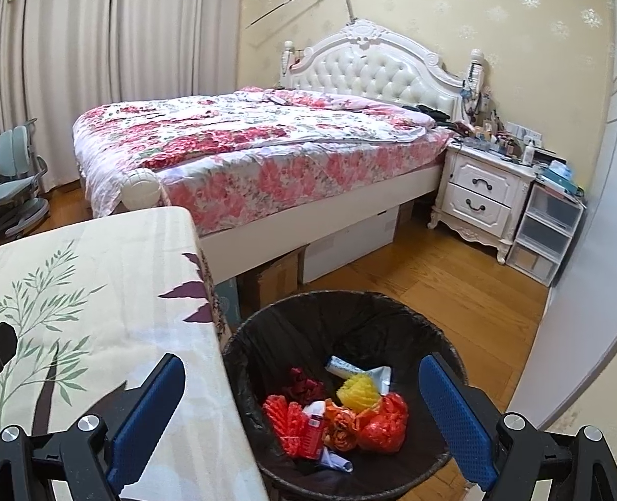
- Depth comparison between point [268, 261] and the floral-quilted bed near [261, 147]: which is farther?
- Farther: point [268, 261]
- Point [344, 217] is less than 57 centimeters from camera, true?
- No.
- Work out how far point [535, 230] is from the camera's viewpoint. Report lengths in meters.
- Depth: 1.41 meters.
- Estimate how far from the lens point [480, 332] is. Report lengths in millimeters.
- I'd estimate 1118 millimeters.
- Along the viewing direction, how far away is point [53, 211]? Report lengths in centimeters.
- Close to 190 centimeters.
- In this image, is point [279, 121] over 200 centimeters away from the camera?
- No.
